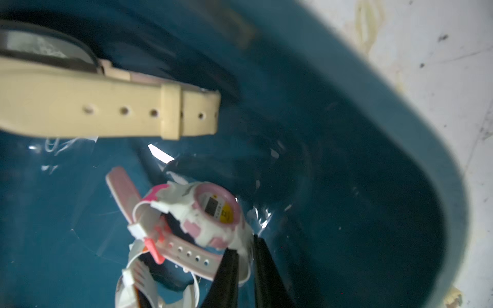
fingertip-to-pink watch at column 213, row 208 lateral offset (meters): left 0.015
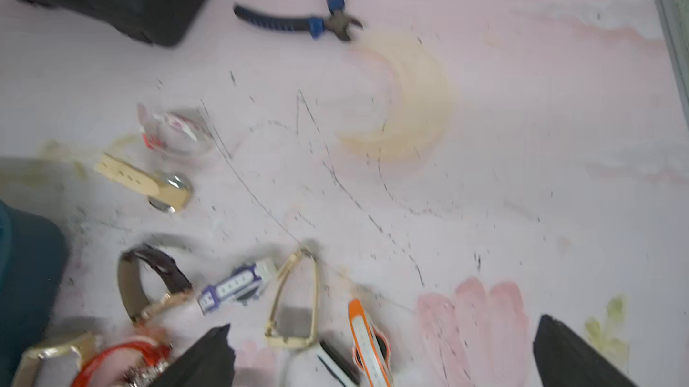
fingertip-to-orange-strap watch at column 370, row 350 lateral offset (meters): left 0.010
